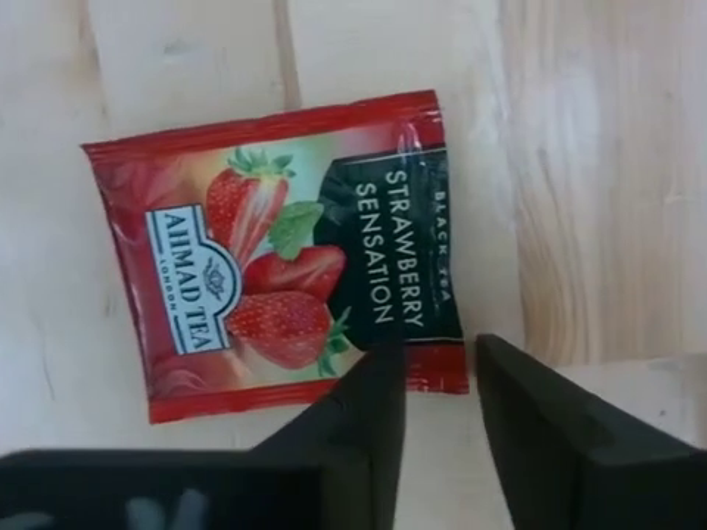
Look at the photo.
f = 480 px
(1) distance camera the red square strawberry tea sachet at [277, 252]
Solution: around 3.4 inches
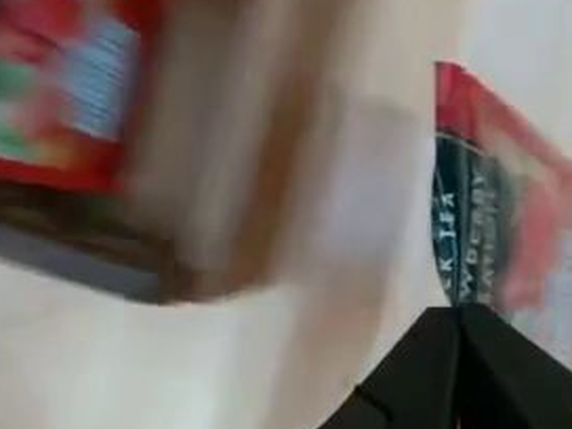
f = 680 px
(2) distance camera the point at [68, 55]
Solution: around 7.4 inches
